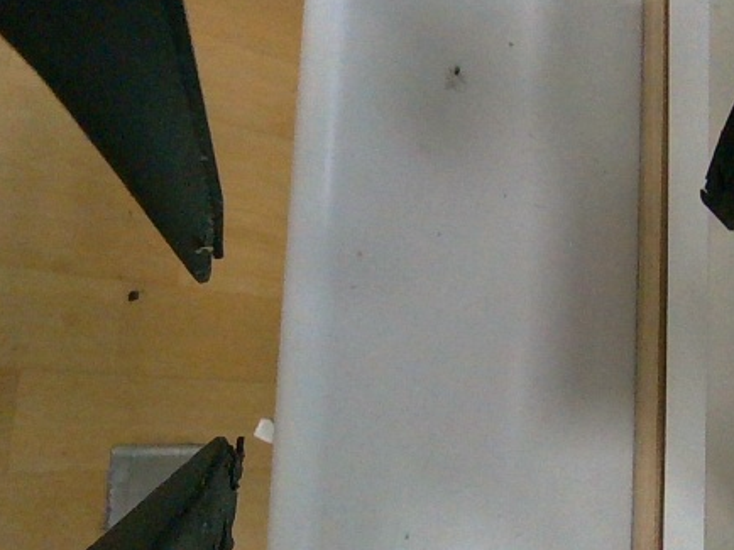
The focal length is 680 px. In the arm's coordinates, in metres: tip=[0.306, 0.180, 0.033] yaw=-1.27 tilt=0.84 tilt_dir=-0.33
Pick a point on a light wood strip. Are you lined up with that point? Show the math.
Light wood strip: pixel (650, 300)
Where the gripper would land if lowered vertically: (36, 371)
Error right in the picture ≈ 0.184 m
Error up in the picture ≈ 0.043 m
Picture right, in the arm's axes = (cos(yaw), sin(yaw)) = (cos(-1.27), sin(-1.27)) = (0.296, -0.955)
Picture up, in the arm's axes = (-sin(yaw), cos(yaw)) = (0.955, 0.296)
Move = error right · picture right + error up · picture up = 0.184 · (0.296, -0.955) + 0.043 · (0.955, 0.296) = (0.096, -0.163) m
New position = tip + move = (0.306, 0.180) + (0.096, -0.163) = (0.402, 0.017) m
Distance to move = √(0.096² + (-0.163)²) = 0.189 m
Lined up (within 0.02 m)? 0.189 ≥ 0.02, so no
